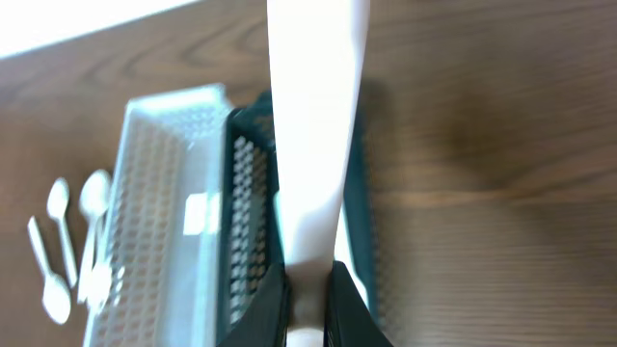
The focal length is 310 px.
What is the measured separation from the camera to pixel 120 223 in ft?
1.041

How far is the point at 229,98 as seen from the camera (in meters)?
0.411

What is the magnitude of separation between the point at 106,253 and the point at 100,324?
0.064m

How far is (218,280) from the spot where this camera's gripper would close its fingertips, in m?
0.186

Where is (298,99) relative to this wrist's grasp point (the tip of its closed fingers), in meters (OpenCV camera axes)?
(-0.002, -0.053, -0.018)

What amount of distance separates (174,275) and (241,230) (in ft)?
0.460

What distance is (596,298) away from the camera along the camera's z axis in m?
0.247

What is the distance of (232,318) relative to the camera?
26.3cm

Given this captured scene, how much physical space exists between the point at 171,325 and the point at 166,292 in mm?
36

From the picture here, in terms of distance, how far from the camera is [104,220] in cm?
42.0

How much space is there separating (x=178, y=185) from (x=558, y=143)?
0.407 m

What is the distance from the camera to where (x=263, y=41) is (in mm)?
419

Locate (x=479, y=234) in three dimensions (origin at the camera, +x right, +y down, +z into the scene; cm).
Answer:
(15.8, 5.7, 28.3)

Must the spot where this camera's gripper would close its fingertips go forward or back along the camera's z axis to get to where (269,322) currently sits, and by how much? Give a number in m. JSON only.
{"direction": "back", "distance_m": 0.029}

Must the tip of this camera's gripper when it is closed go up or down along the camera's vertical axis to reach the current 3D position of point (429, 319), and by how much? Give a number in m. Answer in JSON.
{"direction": "down", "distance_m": 0.097}

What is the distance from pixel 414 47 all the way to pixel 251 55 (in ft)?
0.681

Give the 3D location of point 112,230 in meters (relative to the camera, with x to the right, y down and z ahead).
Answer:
(-0.192, 0.058, 0.308)

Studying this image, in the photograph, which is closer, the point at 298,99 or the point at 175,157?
the point at 298,99

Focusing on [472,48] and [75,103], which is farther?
[75,103]

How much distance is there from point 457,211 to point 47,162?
0.588m

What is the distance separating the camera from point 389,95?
13.58 inches

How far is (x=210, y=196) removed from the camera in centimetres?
37.9

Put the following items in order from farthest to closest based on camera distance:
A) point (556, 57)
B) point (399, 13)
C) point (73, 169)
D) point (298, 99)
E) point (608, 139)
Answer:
point (73, 169) > point (399, 13) > point (556, 57) > point (608, 139) > point (298, 99)

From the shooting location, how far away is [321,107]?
0.077 m

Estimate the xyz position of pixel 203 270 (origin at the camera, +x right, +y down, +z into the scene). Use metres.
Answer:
(-0.116, 0.112, 0.357)

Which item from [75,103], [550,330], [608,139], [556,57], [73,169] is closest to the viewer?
[550,330]
